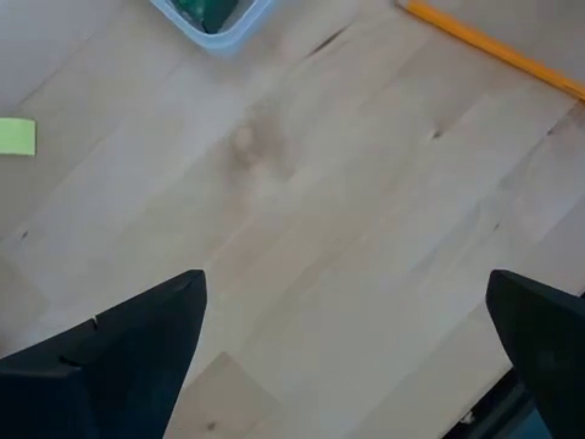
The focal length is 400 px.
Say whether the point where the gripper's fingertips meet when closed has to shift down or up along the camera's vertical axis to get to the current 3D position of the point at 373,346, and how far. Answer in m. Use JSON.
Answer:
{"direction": "down", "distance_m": 0.061}

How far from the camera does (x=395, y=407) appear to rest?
0.829 ft

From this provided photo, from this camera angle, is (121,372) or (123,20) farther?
(123,20)

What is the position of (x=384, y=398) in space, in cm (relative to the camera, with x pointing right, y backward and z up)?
(6.0, -25.2, -11.6)

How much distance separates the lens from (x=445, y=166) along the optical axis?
250 mm

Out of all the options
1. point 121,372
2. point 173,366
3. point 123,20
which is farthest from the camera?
point 123,20

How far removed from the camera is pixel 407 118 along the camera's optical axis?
0.248 metres

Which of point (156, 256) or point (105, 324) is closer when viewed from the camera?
point (105, 324)

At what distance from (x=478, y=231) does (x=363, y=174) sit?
0.275ft

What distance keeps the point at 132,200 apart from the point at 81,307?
0.072 meters

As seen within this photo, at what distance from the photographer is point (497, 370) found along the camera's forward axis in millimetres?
256

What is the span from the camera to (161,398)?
84 millimetres

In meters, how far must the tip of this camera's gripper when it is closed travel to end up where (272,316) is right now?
0.146

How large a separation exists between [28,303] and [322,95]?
218mm

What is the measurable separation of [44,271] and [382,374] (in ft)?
0.717

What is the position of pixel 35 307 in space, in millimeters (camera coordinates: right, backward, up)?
(-154, -239, -53)

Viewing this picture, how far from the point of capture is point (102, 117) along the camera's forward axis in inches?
9.41

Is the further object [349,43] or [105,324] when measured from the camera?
[349,43]

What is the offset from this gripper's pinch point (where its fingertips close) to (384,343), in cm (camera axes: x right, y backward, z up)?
(4.6, -14.2, -5.9)

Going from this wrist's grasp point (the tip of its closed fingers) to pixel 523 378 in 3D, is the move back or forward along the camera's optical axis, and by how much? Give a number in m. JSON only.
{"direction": "back", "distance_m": 0.025}

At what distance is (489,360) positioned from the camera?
255 millimetres

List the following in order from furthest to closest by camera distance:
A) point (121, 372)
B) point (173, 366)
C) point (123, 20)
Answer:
1. point (123, 20)
2. point (173, 366)
3. point (121, 372)

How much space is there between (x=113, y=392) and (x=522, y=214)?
262 millimetres

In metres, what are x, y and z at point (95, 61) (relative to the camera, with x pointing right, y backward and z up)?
(-0.117, -0.238, 0.094)

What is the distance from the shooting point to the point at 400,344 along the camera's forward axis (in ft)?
0.826

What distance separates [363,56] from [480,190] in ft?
0.373

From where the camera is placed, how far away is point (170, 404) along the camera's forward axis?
0.288 feet
